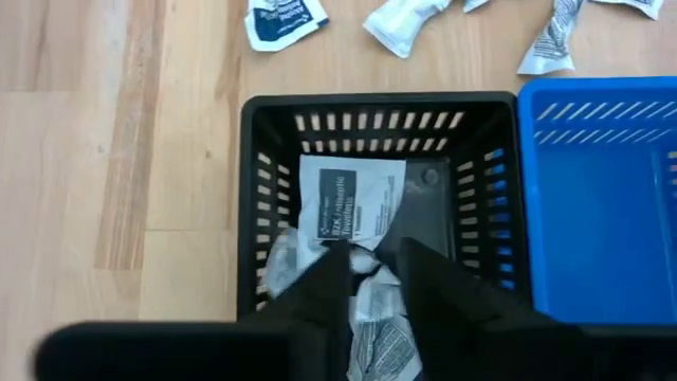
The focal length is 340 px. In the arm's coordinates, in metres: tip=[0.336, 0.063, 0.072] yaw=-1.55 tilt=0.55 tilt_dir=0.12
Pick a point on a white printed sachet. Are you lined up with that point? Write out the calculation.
White printed sachet: pixel (343, 203)
Going straight down, the gripper lands at: (368, 253)
Gap right in the picture ≈ -0.012 m
Gap up in the picture ≈ 0.025 m
Picture right, in the arm's axes = (cos(yaw), sin(yaw)) = (cos(-1.55), sin(-1.55)) = (0.021, -1.000)
Picture up, in the arm's axes = (-sin(yaw), cos(yaw)) = (1.000, 0.021)
Move = gap right × picture right + gap up × picture up = -0.012 × (0.021, -1.000) + 0.025 × (1.000, 0.021) = (0.025, 0.013) m
Target = tip + move = (0.336, 0.063) + (0.025, 0.013) = (0.361, 0.076) m
Distance to move = √(0.025² + 0.013²) = 0.028 m
Lined up (within 0.02 m)? 0.028 ≥ 0.02, so no
